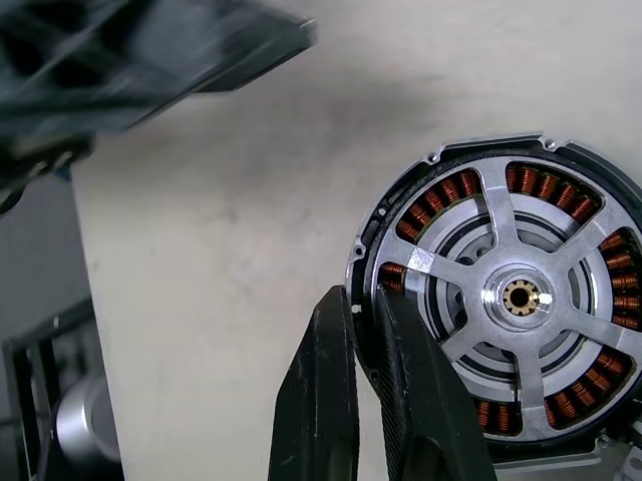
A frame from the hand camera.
Operator: Looking at this photo, would you say pixel column 227, row 194 is nearer to the camera than the spoked rotor at column 482, row 231?
Robot: No
Operator: So how far away from us is the motor housing at column 401, row 181 in this picture?
Robot: 9.6 cm
Operator: does pixel column 590, row 391 exceed 4 cm in distance from the camera
Robot: Yes
Operator: i need the depth for pixel column 252, row 280
Robot: 14.5 cm
Operator: Give me the depth of pixel column 270, row 263.
Robot: 14.4 cm
